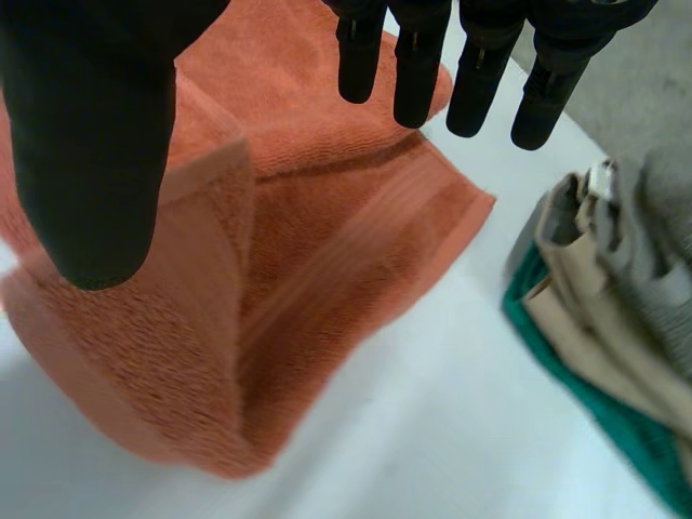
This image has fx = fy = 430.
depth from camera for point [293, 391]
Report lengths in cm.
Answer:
20.1
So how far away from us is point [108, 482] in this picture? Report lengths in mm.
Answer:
153
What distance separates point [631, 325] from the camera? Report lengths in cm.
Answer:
24.6
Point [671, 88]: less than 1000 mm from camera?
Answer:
Yes.
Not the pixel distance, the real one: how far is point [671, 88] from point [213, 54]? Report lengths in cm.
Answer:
57.2
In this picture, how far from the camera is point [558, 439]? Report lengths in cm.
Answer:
27.3
